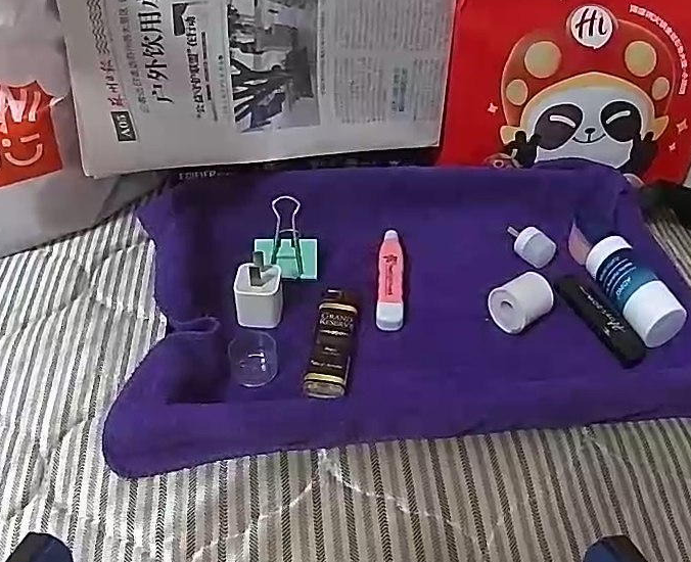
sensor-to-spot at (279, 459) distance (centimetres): 31.4
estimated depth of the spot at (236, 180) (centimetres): 43.5
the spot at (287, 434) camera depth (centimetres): 30.1
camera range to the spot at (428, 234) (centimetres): 44.9
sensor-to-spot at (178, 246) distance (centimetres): 38.7
